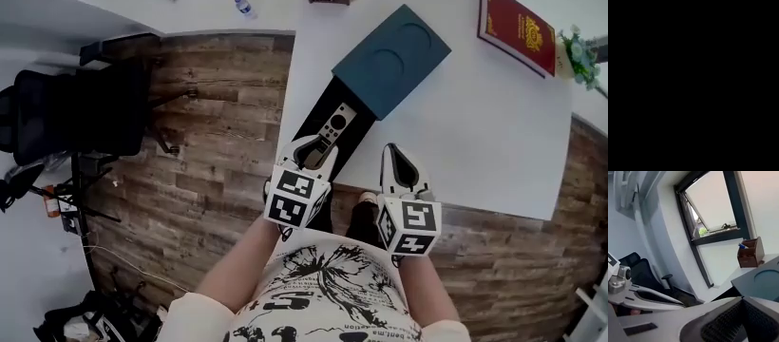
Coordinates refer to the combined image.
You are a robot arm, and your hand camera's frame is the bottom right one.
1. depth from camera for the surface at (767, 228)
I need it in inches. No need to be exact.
Around 25 inches.
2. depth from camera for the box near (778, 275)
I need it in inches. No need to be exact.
Around 7 inches.
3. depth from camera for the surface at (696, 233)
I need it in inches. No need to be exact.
Around 59 inches.
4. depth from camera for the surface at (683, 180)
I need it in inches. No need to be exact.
Around 47 inches.
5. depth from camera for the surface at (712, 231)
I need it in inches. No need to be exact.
Around 57 inches.
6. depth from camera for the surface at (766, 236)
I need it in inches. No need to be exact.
Around 26 inches.
